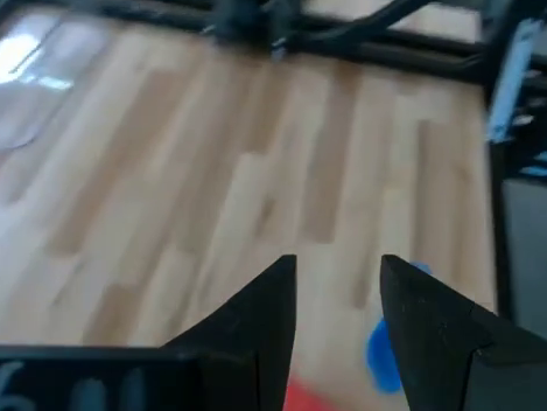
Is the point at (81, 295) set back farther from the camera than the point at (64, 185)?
Nope.
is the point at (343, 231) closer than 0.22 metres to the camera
Nope.
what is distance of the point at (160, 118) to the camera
0.514 metres.
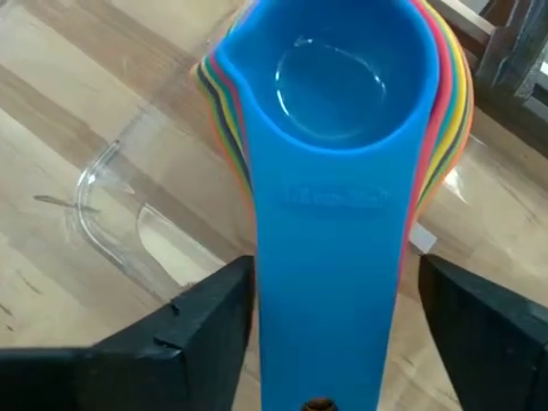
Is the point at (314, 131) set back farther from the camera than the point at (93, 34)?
Nope.
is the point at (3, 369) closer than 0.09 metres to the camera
Yep.
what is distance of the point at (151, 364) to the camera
0.052 metres.
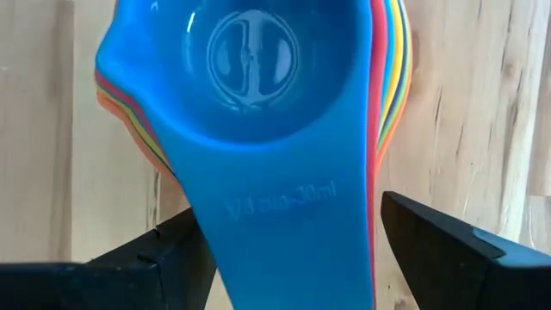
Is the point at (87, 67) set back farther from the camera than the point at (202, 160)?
Yep.
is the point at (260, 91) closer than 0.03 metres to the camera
Nope.
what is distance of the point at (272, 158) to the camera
0.062 metres.
